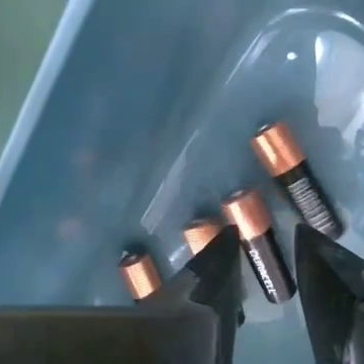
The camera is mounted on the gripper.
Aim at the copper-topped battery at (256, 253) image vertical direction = down
